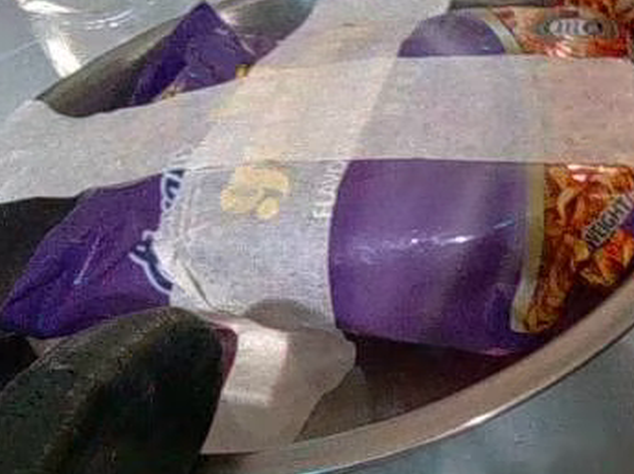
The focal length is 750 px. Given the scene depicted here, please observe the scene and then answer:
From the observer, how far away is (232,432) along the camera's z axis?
0.364 ft

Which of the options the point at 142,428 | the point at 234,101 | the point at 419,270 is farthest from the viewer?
the point at 234,101

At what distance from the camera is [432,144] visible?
0.126 m

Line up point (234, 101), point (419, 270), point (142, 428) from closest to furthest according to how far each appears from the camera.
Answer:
point (142, 428)
point (419, 270)
point (234, 101)

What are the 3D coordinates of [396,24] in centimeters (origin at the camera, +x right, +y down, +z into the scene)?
(1.7, -4.6, 16.5)

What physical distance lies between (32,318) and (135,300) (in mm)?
19

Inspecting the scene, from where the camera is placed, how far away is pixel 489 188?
11.8 centimetres

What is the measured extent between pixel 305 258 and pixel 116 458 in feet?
0.173

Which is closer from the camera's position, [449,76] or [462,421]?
[462,421]

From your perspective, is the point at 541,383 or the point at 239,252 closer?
the point at 541,383

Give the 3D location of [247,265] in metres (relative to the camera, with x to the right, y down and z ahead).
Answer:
(-0.011, 0.005, 0.123)

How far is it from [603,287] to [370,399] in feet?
0.144

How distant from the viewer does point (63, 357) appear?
77mm

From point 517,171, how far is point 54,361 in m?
0.076

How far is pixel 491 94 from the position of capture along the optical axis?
0.133 meters

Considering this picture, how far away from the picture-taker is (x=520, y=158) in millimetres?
121

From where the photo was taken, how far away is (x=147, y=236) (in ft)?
0.436

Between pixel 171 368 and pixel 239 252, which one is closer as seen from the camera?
pixel 171 368

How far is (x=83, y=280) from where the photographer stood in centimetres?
13.7

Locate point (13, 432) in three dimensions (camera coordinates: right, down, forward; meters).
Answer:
(-0.026, 0.017, 0.066)

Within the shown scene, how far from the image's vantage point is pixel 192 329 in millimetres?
99

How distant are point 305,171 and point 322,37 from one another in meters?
0.050

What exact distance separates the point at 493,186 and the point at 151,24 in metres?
0.153
